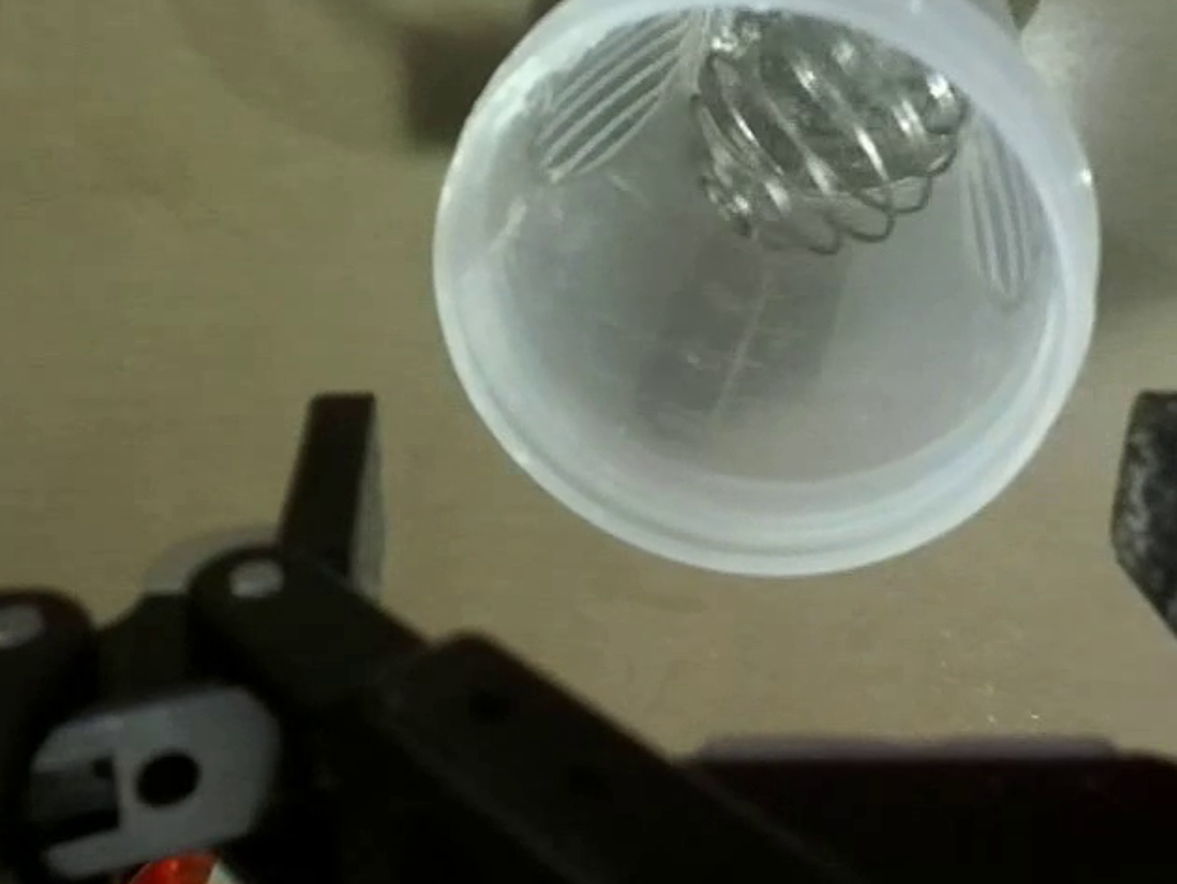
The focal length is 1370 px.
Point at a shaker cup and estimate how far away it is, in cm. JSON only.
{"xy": [753, 531], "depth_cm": 20.8}
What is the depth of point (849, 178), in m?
0.304
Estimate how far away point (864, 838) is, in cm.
8.8
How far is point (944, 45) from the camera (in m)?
0.169
